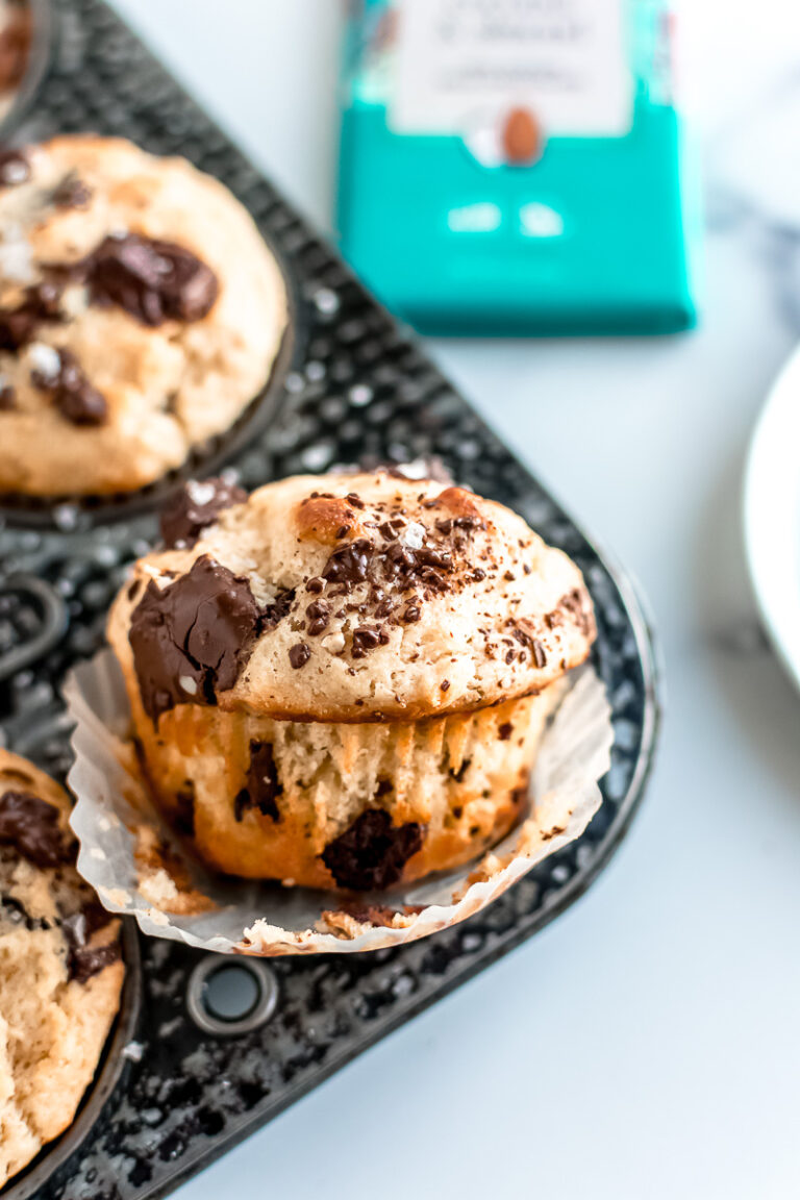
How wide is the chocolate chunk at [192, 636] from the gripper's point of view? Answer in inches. 0.7 in
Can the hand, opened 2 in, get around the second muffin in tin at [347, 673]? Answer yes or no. No
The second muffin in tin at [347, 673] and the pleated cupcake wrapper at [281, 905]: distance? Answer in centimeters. 4.9 cm
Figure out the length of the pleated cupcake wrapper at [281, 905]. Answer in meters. 0.079 m
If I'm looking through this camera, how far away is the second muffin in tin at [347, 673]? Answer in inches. 9.7 in
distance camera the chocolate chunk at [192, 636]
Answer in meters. 0.255 m
